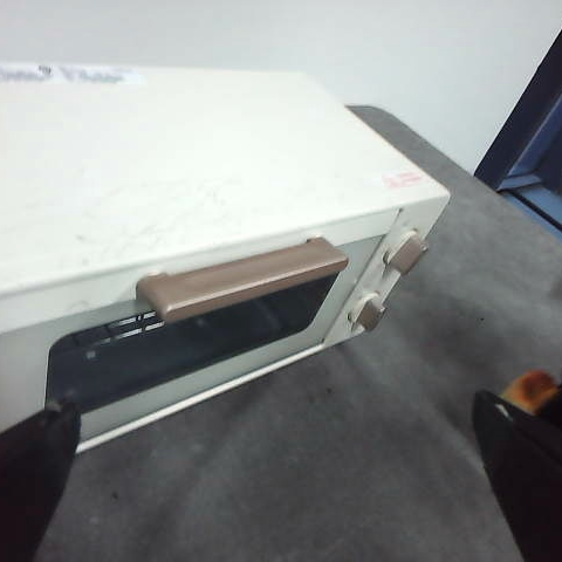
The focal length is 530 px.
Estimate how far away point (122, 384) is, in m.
0.344
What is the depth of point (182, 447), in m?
0.421
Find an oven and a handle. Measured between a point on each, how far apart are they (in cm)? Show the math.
Oven: pixel (152, 212), depth ≈ 29.0 cm
Handle: pixel (241, 280), depth ≈ 29.1 cm
Offset across the image ≈ 6.1 cm
Depth offset = 29.1 − 29.0 = 0.1 cm
Straight-line distance = √(offset across the image² + depth offset²) = √(6.1² + 0.1²) = 6.1 cm
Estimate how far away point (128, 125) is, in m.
0.347
